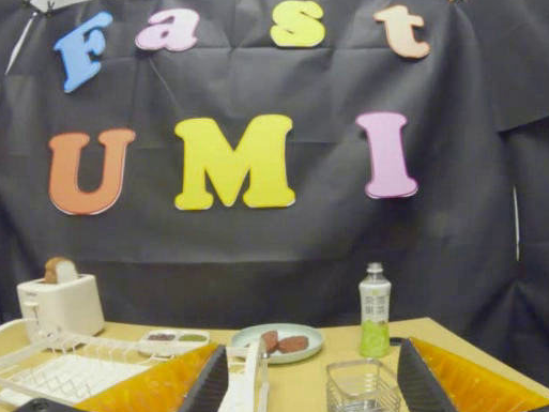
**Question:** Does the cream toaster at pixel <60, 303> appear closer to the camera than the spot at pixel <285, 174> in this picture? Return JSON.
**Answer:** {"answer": true}

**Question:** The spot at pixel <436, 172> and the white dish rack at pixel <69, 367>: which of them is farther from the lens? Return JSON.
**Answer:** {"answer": "spot at pixel <436, 172>"}

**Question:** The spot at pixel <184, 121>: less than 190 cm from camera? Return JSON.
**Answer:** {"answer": true}

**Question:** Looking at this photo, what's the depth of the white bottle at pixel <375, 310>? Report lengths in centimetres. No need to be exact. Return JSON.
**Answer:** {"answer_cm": 61}

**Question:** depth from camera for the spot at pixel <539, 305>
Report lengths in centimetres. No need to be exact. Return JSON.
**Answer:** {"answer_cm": 77}

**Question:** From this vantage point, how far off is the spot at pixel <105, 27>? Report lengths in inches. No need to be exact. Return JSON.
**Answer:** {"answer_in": 41}

